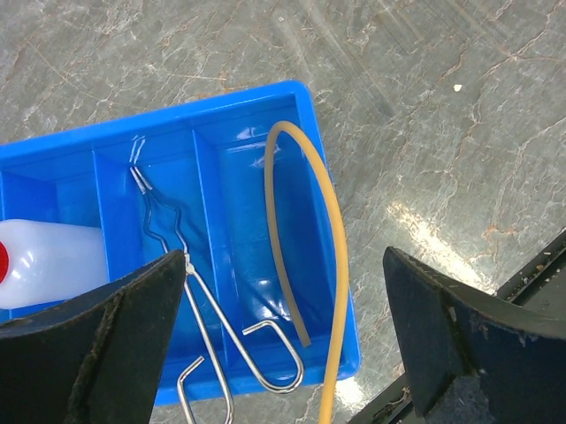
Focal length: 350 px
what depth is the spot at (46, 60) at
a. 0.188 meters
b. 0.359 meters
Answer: b
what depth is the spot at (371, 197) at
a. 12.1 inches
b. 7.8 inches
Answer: a
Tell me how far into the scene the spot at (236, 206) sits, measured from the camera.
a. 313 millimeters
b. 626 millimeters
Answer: a
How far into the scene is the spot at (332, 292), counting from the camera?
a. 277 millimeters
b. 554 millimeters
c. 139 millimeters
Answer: a
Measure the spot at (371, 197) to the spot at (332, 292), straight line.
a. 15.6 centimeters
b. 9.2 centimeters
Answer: b
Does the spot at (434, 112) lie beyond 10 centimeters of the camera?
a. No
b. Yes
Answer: b
